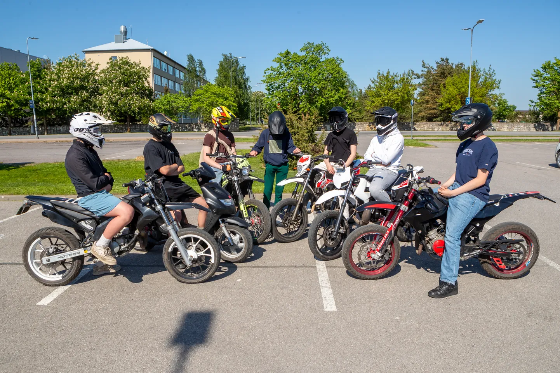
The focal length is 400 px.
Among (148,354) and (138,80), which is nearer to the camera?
(148,354)

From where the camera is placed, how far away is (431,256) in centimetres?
466

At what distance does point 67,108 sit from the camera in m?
52.5

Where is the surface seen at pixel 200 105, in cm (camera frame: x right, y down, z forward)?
(-1049, -1072, 5309)

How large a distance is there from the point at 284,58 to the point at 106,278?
123 feet

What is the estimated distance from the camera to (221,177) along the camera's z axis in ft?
19.9

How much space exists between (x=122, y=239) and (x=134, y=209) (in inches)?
15.0

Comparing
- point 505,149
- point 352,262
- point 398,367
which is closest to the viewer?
point 398,367

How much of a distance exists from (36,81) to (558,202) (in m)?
59.4

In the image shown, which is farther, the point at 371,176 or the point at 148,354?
the point at 371,176

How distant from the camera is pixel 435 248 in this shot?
452 cm

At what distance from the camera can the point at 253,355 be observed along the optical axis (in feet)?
10.7

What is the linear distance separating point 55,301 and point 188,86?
74484mm

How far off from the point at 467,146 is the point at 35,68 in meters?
63.8

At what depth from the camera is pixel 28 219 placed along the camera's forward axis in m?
7.65

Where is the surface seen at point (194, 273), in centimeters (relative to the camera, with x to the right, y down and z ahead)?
(-103, 105, 484)

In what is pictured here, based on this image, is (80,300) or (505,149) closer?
(80,300)

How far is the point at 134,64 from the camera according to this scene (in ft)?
187

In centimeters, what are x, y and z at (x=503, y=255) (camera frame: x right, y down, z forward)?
(256, 79, 459)

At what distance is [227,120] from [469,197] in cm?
364

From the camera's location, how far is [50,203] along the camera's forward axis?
446 cm

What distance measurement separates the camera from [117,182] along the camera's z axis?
10875mm

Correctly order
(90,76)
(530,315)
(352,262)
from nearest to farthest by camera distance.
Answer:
(530,315), (352,262), (90,76)
